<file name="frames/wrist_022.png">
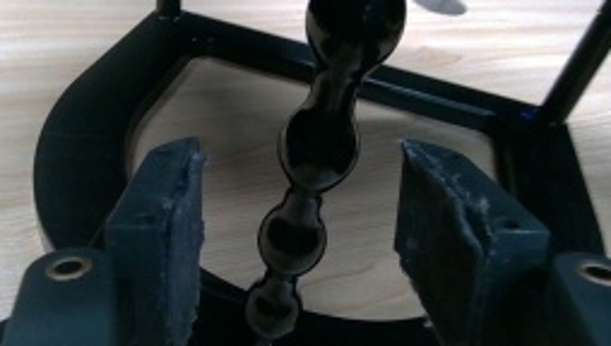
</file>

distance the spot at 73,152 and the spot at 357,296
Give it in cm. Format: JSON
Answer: {"answer_cm": 13.4}
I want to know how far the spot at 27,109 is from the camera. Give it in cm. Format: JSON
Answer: {"answer_cm": 25.4}
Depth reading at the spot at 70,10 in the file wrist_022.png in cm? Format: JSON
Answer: {"answer_cm": 33.5}
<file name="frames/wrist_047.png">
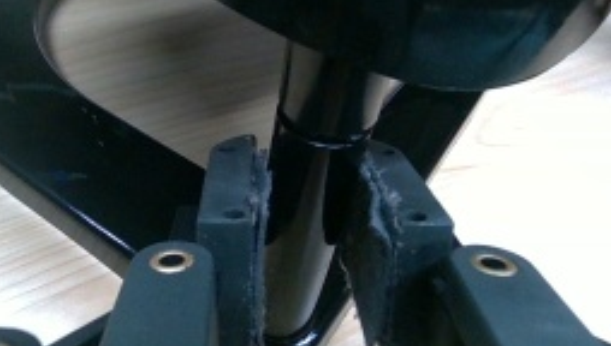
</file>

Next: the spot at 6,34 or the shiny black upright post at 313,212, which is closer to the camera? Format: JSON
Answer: {"answer": "shiny black upright post at 313,212"}
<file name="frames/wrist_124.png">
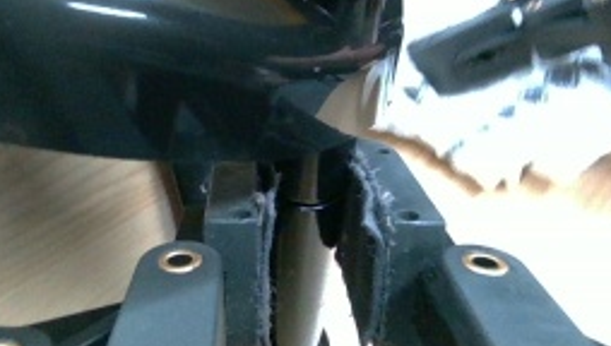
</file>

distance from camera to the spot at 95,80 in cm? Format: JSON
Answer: {"answer_cm": 5.7}
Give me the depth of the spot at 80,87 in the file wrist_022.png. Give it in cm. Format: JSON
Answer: {"answer_cm": 25.1}
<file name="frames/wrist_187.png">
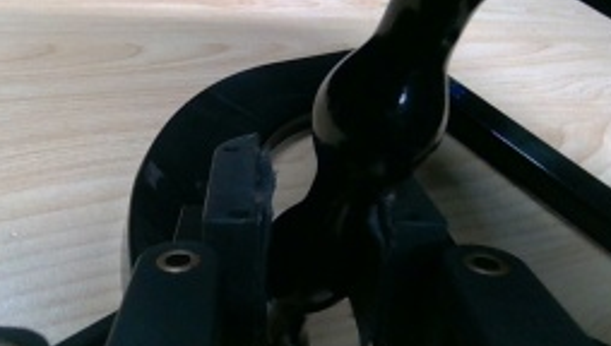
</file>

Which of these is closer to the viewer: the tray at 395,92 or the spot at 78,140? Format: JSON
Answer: {"answer": "tray at 395,92"}
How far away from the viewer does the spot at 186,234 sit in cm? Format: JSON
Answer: {"answer_cm": 8.7}
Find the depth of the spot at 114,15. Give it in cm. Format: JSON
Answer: {"answer_cm": 27.8}
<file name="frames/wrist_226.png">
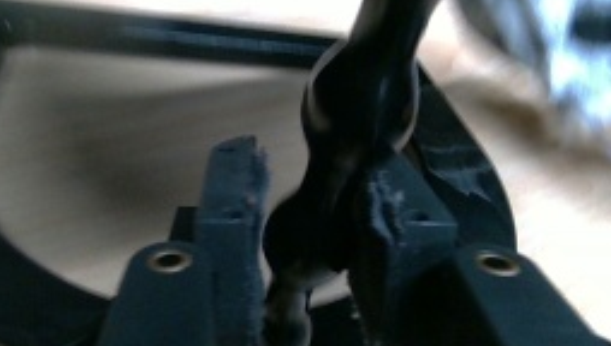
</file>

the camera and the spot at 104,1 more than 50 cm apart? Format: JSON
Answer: {"answer": false}
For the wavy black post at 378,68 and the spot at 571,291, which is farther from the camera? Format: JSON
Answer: {"answer": "spot at 571,291"}
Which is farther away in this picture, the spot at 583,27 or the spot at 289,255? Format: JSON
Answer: {"answer": "spot at 583,27"}
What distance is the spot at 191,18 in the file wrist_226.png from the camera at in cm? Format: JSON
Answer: {"answer_cm": 32.3}
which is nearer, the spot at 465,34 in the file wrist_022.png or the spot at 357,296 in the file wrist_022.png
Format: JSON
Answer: {"answer": "spot at 357,296 in the file wrist_022.png"}
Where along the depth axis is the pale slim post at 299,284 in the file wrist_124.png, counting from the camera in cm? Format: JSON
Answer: {"answer_cm": 10.6}
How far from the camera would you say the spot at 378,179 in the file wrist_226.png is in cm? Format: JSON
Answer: {"answer_cm": 8.9}
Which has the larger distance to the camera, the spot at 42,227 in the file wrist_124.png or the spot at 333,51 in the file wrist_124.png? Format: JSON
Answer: {"answer": "spot at 42,227 in the file wrist_124.png"}
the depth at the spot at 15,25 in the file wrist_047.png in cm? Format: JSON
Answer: {"answer_cm": 17.9}
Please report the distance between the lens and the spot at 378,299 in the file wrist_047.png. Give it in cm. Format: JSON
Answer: {"answer_cm": 8.2}
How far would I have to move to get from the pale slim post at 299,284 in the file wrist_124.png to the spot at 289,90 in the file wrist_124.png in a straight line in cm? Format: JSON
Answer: {"answer_cm": 5.0}
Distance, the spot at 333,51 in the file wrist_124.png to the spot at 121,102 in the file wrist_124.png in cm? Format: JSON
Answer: {"answer_cm": 3.0}
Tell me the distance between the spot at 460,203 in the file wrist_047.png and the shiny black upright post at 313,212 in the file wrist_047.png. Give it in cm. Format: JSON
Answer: {"answer_cm": 11.1}
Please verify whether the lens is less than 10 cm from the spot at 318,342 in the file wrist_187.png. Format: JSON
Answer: {"answer": false}
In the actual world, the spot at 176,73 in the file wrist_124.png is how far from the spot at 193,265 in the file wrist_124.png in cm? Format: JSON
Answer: {"answer_cm": 2.7}
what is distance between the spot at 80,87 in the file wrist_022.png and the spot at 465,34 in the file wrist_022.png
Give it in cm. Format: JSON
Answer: {"answer_cm": 30.5}
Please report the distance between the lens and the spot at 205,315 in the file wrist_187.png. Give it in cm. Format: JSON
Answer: {"answer_cm": 6.2}
